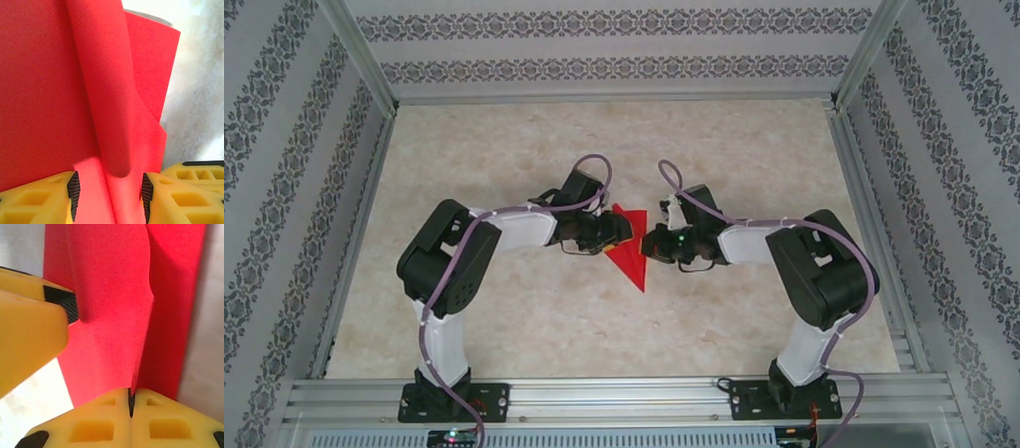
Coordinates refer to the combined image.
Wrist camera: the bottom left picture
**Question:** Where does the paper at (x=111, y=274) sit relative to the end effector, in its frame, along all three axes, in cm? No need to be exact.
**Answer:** 1 centimeter left, then 4 centimeters up, then 3 centimeters forward

